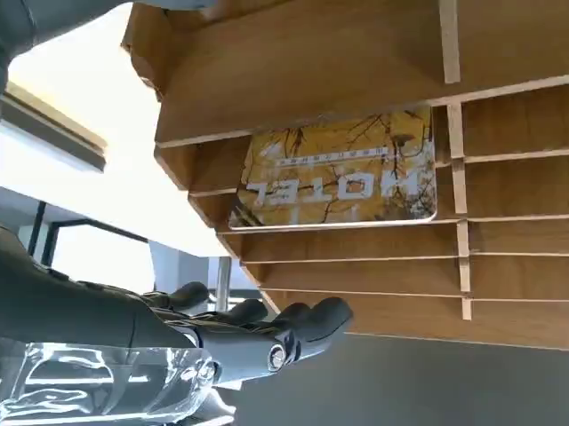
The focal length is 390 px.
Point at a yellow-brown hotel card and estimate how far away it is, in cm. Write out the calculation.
Pixel: (340, 171)
Edges: (241, 175), (433, 162)
Size in the image = sqrt((433 - 241)^2 + (175 - 162)^2) = 192 px
Physical size ≈ 5.1 cm
Distance = focal length * physical size / size in the image = 390 * 5.1 / 192 = 10.4 cm
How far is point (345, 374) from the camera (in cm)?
31.5
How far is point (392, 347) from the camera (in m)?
0.31
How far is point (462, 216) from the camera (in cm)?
12.8
